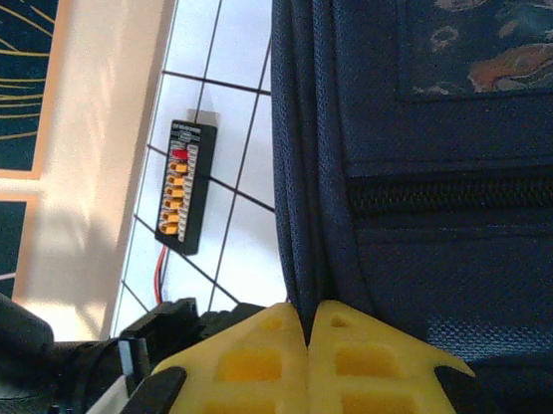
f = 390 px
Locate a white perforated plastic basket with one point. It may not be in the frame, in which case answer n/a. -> n/a
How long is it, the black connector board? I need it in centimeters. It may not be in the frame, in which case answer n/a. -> 14.1 cm
